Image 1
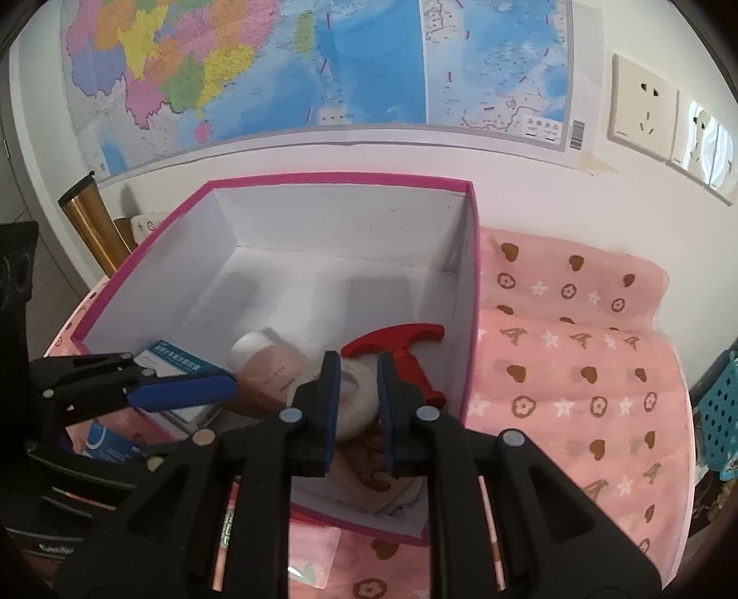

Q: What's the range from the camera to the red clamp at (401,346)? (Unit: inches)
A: Approximately 8.5 inches
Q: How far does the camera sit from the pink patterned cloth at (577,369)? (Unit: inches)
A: Approximately 7.6 inches
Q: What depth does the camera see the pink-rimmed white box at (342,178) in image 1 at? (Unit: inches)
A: Approximately 9.6 inches
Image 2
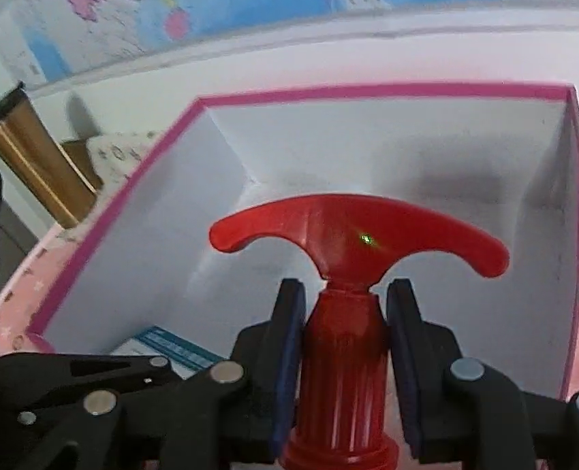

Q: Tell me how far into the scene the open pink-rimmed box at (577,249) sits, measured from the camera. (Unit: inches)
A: Approximately 5.4 inches
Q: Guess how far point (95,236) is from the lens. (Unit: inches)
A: Approximately 11.1 inches
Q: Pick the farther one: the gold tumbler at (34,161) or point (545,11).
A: The gold tumbler at (34,161)
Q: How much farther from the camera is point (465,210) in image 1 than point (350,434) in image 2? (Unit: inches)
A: 4.9 inches
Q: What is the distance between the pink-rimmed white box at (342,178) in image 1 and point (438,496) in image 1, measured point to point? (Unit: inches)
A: Approximately 9.7 inches
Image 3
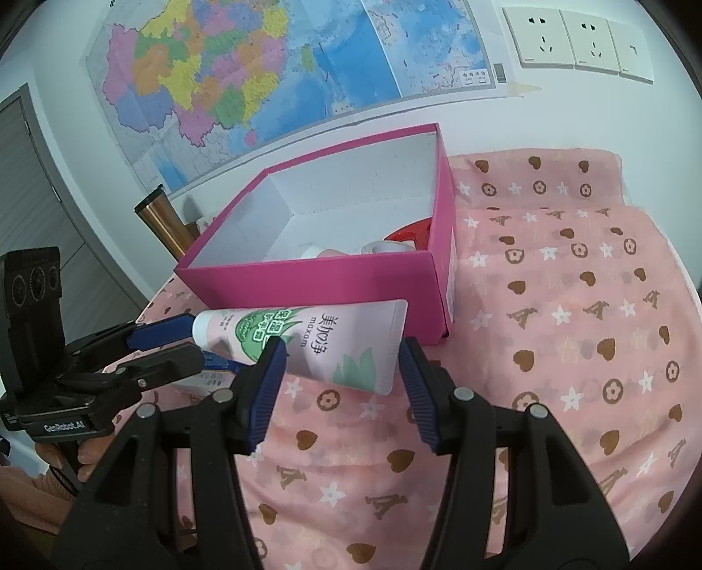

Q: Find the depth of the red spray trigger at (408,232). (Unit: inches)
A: Approximately 11.7 inches
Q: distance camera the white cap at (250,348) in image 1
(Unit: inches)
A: Approximately 8.4 inches
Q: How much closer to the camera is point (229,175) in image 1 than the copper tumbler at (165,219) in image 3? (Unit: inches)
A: 6.6 inches
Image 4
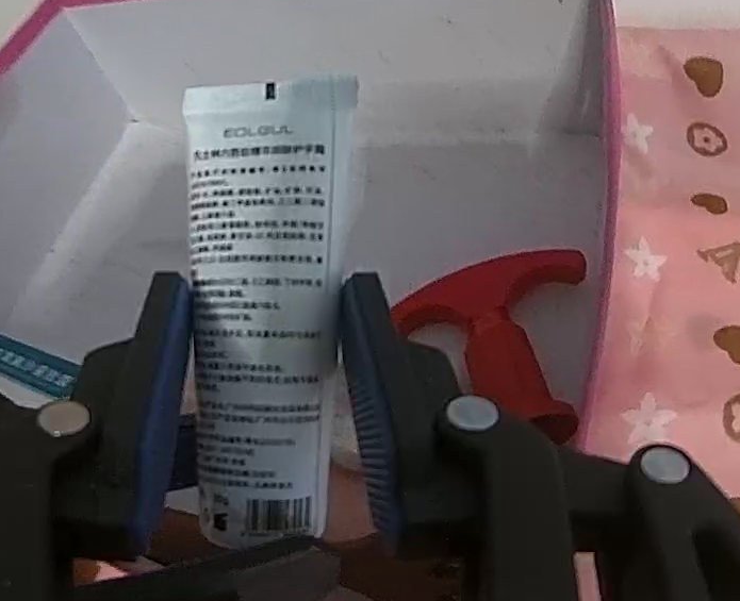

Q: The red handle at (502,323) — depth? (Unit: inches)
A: Approximately 9.4 inches
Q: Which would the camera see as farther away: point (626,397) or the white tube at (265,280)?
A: Point (626,397)
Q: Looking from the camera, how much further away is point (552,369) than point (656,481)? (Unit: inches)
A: Approximately 6.6 inches
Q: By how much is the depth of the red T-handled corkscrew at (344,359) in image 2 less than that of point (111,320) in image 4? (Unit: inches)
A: 7.9 inches
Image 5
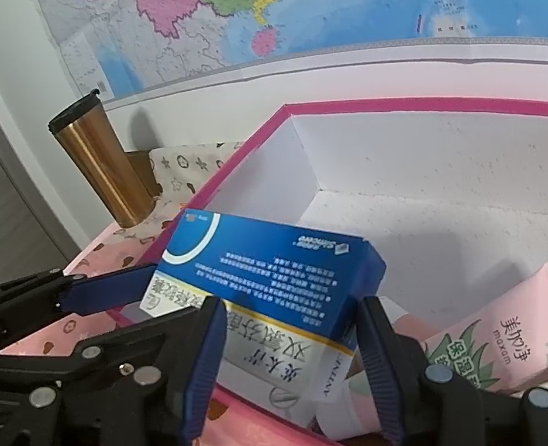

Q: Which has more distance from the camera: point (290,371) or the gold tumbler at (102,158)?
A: The gold tumbler at (102,158)
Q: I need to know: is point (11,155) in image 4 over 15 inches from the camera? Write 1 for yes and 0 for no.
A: 0
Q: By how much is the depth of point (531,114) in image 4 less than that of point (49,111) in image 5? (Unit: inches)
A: 19.8 inches
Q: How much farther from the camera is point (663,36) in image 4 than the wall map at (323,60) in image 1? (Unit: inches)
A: 2.3 inches
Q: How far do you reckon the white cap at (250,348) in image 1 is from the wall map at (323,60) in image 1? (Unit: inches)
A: Approximately 10.3 inches
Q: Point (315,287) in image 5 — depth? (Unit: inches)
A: Approximately 4.8 inches
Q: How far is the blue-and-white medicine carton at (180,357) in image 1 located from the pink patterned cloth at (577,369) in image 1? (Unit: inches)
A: Approximately 14.4 inches
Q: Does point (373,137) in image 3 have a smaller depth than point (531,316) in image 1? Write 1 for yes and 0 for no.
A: 0
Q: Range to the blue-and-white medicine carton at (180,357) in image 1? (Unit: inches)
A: Approximately 8.8 inches
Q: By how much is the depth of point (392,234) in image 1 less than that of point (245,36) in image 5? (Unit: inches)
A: 2.5 inches
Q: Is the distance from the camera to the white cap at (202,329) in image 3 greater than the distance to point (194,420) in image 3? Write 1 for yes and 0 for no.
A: 1
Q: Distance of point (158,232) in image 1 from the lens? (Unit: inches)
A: Approximately 9.3 inches
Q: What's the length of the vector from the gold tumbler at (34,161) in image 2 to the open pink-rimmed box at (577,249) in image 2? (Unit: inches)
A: Approximately 21.6 inches
